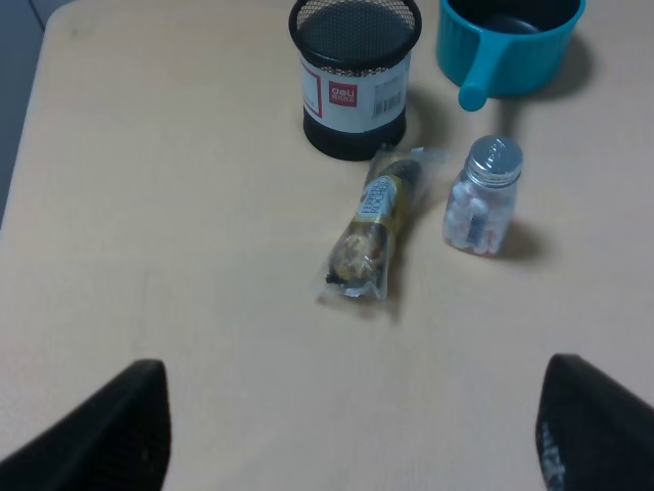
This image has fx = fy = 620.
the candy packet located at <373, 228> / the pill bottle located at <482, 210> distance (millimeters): 69
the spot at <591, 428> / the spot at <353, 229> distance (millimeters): 305
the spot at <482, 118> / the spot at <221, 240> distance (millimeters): 234
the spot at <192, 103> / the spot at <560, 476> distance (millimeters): 469
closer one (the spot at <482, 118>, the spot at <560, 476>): spot at <560, 476>
